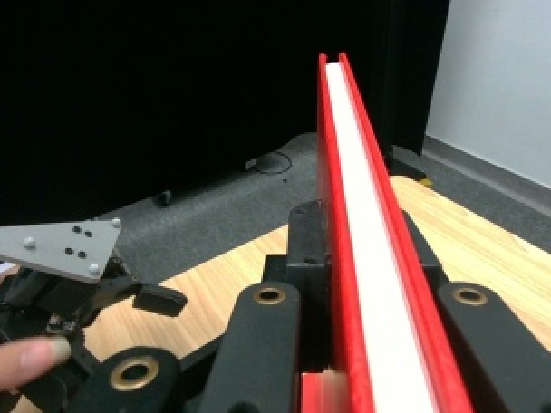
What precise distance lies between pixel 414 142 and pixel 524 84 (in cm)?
42.8

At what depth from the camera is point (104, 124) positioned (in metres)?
1.26

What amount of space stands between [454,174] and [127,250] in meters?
1.35

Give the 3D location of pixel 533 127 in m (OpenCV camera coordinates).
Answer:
(0.937, -0.287, 1.343)

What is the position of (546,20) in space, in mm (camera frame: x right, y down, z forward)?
(864, -594, 1176)

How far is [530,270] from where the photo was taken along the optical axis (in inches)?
15.81

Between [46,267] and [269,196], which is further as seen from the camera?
[269,196]

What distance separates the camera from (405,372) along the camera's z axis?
50 millimetres

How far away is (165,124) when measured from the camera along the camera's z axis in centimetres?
137.6

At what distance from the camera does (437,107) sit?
1.69 metres

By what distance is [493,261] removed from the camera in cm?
41.7

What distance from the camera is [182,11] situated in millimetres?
1206

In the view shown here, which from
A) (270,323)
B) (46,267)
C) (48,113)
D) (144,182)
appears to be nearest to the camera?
(270,323)

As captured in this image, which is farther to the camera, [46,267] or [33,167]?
[33,167]

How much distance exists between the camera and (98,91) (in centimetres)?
120.4

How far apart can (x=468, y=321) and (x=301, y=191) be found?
5.256 feet

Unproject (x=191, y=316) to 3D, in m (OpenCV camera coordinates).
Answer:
(-0.083, 0.110, 0.403)

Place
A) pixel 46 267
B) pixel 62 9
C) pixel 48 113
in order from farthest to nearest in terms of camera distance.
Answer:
pixel 48 113
pixel 62 9
pixel 46 267

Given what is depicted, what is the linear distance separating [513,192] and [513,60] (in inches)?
20.11

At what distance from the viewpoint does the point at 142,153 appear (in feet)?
4.56

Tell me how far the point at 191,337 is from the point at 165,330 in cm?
2.9

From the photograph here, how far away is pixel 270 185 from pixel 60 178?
30.68 inches

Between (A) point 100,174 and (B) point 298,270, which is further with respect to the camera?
(A) point 100,174
